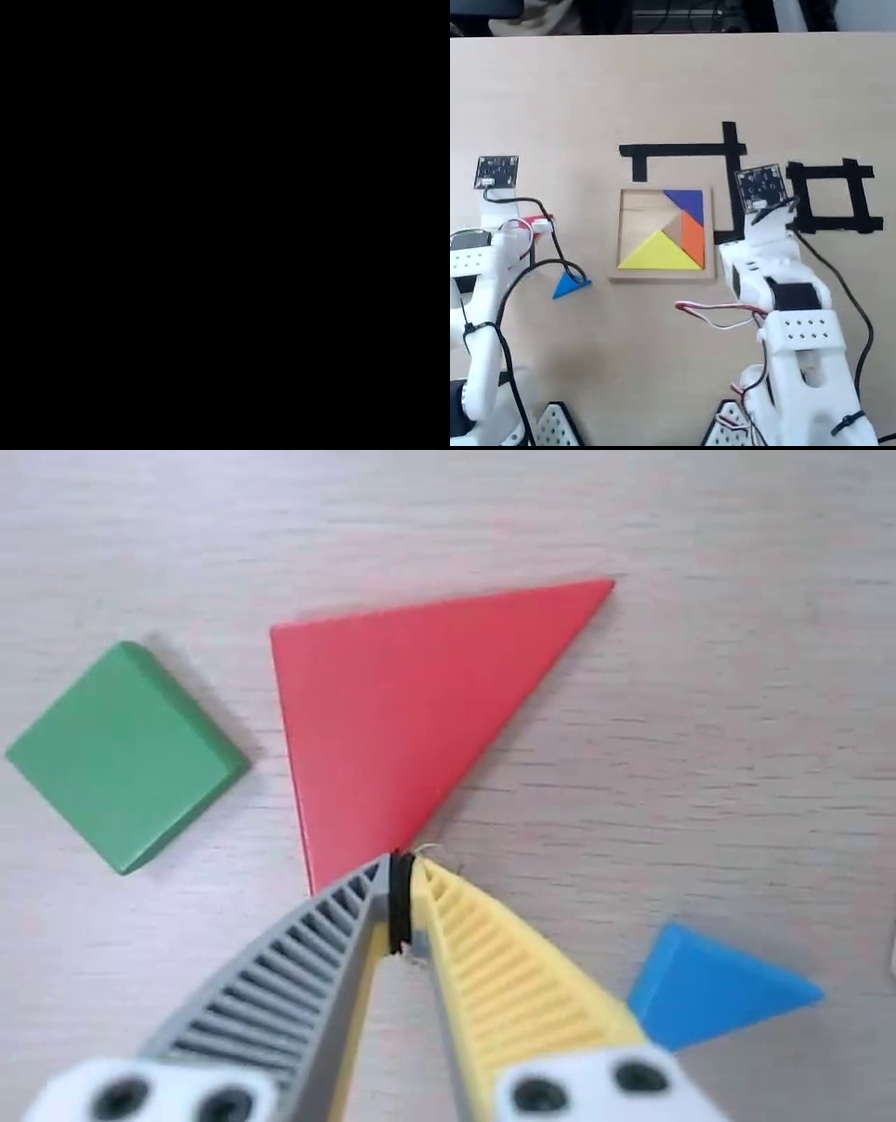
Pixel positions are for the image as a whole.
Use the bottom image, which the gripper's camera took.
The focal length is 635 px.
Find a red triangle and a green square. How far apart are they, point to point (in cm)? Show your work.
Red triangle: at (406, 709), depth ~ 13.2 cm
Green square: at (123, 755), depth ~ 13.3 cm
Gap across the image ~ 6.0 cm
Depth gap = 13.3 - 13.2 = 0.1 cm
Straight-line distance = sqrt(gap across the image**2 + depth gap**2) = sqrt(6.0**2 + 0.1**2) = 6.0 cm
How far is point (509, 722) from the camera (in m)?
0.135
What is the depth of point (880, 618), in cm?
12.9
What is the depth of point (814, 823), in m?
0.137
